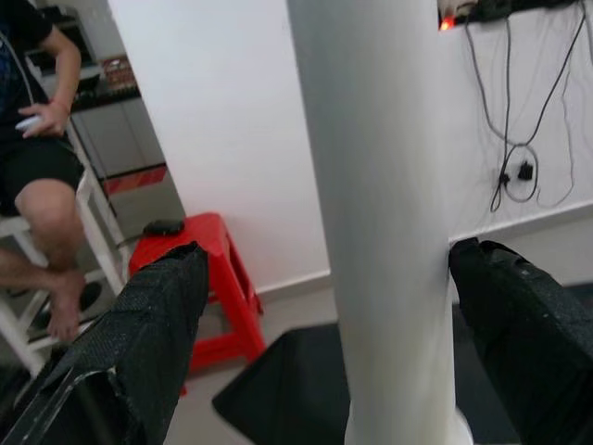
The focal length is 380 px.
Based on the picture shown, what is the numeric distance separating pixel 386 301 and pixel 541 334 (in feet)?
0.120

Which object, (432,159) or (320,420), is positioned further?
(320,420)

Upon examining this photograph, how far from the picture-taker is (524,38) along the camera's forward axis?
3.566ft

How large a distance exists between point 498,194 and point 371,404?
1385 millimetres

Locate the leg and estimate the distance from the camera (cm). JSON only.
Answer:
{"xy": [379, 186], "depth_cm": 8.7}

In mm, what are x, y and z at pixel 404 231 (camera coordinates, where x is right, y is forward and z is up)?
(26, 91, -3)

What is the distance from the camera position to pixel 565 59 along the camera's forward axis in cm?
112.3

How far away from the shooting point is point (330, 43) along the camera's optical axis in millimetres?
78

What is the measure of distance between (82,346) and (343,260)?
0.202 ft

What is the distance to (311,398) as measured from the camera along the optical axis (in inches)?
8.75

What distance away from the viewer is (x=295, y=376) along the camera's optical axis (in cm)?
23.9

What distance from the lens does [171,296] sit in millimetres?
77

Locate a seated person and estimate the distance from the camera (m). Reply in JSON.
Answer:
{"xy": [36, 176], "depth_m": 0.981}

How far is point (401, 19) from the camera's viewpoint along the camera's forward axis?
78 mm

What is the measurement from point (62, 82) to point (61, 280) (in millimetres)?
581

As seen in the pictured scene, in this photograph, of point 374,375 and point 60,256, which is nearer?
point 374,375

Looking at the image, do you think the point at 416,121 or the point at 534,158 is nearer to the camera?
the point at 416,121

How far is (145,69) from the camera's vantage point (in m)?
0.977

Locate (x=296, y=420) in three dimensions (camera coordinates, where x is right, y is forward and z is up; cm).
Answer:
(-0.1, 21.2, -11.6)

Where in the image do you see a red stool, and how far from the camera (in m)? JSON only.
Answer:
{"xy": [220, 248], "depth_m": 0.966}
